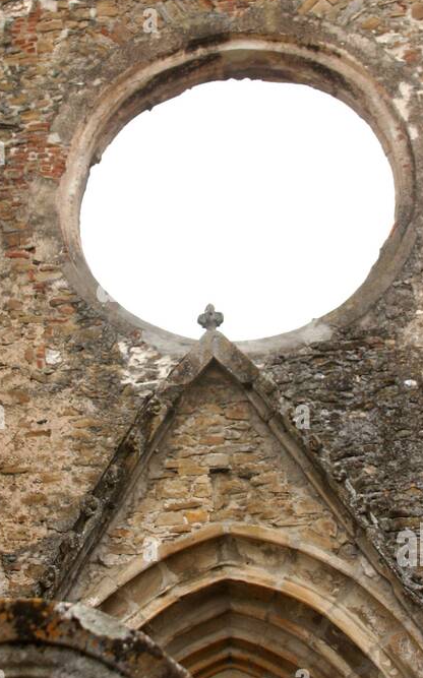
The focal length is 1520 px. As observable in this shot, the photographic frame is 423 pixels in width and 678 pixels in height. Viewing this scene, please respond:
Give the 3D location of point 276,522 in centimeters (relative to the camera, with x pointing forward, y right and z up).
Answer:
(921, 39, -111)

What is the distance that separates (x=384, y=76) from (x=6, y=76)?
2.77 meters

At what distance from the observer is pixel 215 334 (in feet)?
31.2

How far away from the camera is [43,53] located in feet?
37.1

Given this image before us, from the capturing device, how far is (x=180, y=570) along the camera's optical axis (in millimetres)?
9255

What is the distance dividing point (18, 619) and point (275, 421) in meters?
4.46

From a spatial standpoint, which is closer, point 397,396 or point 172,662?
point 172,662

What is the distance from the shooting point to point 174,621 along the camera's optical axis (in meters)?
9.31

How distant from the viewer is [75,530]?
8995 millimetres

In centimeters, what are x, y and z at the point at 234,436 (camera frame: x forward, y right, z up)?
(940, 14, -60)

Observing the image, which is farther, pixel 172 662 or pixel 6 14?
pixel 6 14

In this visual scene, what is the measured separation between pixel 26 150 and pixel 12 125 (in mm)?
249

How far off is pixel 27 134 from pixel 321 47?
224cm

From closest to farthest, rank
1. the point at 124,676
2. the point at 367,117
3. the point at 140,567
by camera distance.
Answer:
the point at 124,676, the point at 140,567, the point at 367,117

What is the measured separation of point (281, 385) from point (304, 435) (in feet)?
2.70

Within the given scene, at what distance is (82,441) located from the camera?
32.3ft

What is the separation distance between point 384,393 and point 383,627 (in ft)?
5.39

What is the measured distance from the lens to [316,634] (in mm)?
9218

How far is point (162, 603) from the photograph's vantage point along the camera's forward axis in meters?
9.17

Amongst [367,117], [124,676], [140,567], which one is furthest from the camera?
[367,117]

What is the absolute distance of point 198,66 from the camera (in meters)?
11.3

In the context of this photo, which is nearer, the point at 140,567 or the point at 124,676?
the point at 124,676

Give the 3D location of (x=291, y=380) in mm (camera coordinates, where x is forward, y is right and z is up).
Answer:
(10006, 522, -273)
